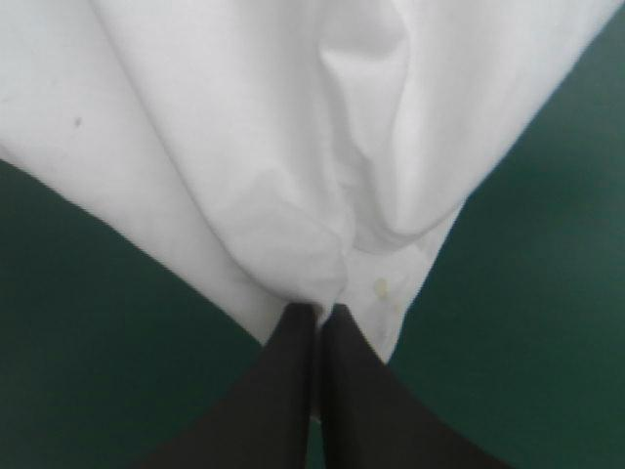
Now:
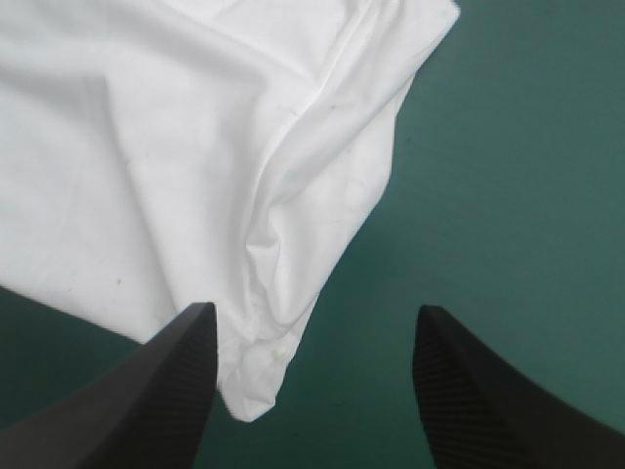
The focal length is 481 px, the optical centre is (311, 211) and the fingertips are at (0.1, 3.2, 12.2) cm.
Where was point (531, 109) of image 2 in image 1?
out of view
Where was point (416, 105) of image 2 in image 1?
out of view
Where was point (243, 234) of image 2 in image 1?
[313, 19]
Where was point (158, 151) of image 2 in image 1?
out of view
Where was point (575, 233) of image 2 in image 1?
out of view
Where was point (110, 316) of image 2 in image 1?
[63, 178]
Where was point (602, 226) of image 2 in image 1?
out of view
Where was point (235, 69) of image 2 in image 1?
out of view
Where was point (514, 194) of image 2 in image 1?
out of view
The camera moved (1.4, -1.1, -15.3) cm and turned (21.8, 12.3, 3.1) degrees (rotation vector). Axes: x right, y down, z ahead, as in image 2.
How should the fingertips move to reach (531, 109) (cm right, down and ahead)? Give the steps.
Match in image 1: out of view, so can't triangulate
Depth by eye ≈ 26.6 cm
Right of the camera ≈ 12.0 cm
Down from the camera ≈ -5.6 cm
Offset = (right, down, depth) − fingertips = (12.0, -5.6, 26.6) − (0.1, 3.2, 12.2) = (11.9, -8.8, 14.4) cm
Between the fingers? no
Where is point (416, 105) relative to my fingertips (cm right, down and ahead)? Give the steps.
Match in image 1: out of view, so can't triangulate
Depth by eye ≈ 26.8 cm
Right of the camera = (x − centre x) × depth ÷ focal length = (416 − 311) × 26.8 ÷ 481 = 5.9 cm
Down from the camera = (y − centre y) × depth ÷ focal length = (105 − 211) × 26.8 ÷ 481 = -5.9 cm
Offset = (right, down, depth) − fingertips = (5.9, -5.9, 26.8) − (0.1, 3.2, 12.2) = (5.8, -9.1, 14.6) cm
Between the fingers? no
